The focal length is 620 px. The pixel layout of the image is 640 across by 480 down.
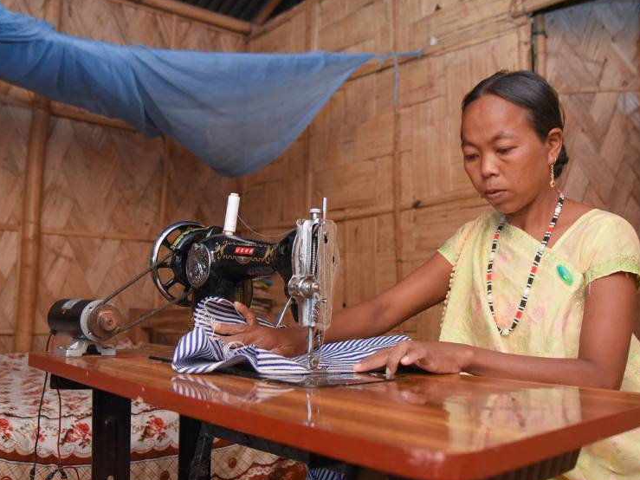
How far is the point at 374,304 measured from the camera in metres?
1.79

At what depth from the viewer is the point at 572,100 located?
3.68 m

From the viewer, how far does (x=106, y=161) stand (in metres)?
4.73

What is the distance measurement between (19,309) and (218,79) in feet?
7.10

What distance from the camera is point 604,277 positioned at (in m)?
1.42

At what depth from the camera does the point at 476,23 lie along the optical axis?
358cm

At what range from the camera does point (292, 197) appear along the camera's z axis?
4806 millimetres

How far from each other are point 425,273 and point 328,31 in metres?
3.19

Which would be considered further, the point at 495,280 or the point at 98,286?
the point at 98,286

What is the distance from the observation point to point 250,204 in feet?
17.4

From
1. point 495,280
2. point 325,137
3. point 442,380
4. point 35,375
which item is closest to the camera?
point 442,380

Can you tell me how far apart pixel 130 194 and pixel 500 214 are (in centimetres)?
363

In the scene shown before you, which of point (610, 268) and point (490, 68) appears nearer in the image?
point (610, 268)

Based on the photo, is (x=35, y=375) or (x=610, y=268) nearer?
(x=610, y=268)

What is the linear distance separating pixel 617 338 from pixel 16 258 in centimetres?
405

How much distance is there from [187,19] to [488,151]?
4121mm

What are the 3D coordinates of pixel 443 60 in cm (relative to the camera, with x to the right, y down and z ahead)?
(74, -107, 375)

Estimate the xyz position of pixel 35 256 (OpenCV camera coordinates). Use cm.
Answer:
(-198, 11, 430)

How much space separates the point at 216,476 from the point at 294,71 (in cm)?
226

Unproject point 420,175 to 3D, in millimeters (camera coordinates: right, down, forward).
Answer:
(612, -394, 3829)

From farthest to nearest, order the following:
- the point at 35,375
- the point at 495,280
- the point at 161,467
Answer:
the point at 35,375 > the point at 161,467 > the point at 495,280

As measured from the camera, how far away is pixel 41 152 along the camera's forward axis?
14.3 feet

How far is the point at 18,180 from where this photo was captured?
172 inches
